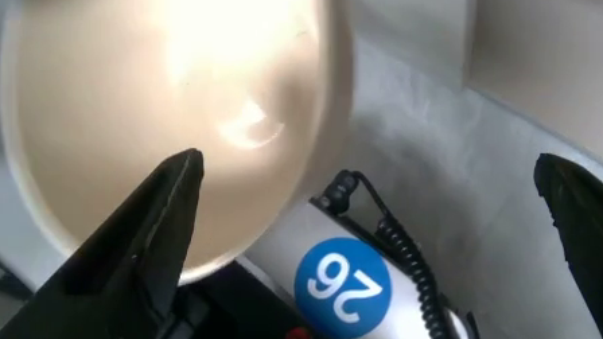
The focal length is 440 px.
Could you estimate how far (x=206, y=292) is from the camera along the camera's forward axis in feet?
1.644

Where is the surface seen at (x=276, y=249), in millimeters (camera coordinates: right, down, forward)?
(-25, 83, 463)

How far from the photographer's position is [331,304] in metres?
0.434

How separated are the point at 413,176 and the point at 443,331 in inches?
12.76

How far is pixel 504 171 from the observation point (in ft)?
2.059

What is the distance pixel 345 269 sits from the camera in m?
0.435

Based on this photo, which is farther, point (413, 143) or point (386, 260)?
point (413, 143)

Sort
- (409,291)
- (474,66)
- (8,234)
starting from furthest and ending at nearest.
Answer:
(8,234)
(474,66)
(409,291)

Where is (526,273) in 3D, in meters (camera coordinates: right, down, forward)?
(0.317, 0.147, 0.594)

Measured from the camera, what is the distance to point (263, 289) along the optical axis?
18.35 inches

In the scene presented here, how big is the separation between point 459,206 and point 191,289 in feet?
1.280

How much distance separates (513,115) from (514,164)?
76 millimetres

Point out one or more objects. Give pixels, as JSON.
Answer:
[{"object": "large bowl", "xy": [167, 94]}]

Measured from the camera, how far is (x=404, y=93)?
0.698 m

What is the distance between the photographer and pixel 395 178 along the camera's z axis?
68.1 centimetres

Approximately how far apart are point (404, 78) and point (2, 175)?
61.1 cm

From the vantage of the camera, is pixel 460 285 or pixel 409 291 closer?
pixel 409 291

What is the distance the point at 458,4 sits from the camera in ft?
1.070
